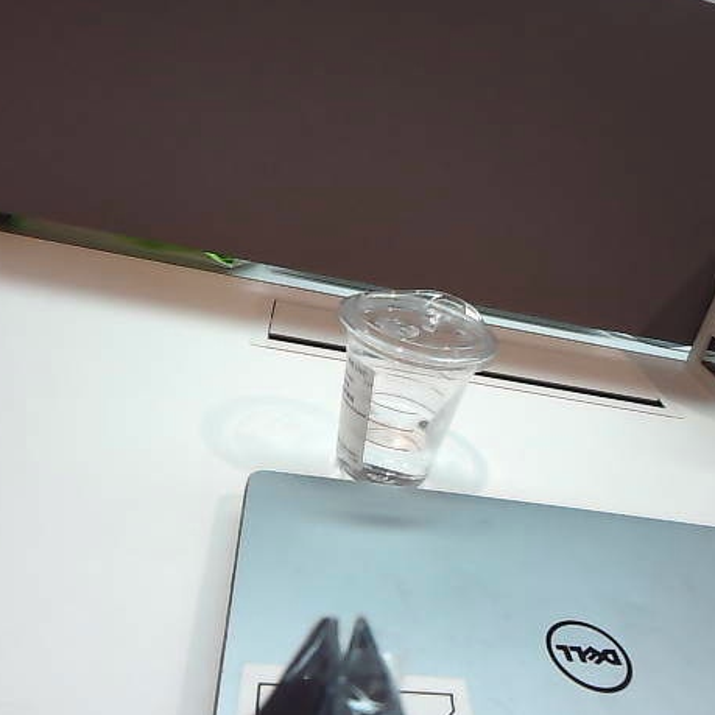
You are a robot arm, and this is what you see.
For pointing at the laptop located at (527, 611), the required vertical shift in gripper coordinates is down.
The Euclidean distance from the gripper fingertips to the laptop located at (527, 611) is 10 in.
